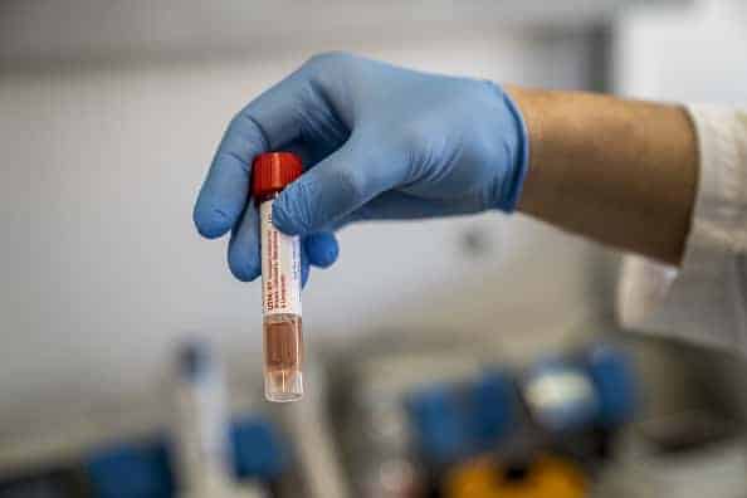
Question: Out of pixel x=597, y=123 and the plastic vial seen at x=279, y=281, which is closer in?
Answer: plastic vial seen at x=279, y=281

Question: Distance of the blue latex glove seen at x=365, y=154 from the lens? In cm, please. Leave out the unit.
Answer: 51.9

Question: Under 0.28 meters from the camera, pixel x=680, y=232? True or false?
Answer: False

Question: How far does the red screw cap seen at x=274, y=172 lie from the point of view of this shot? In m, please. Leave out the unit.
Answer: 0.520

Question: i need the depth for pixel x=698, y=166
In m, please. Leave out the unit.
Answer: 0.591

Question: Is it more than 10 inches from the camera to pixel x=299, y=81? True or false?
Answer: True

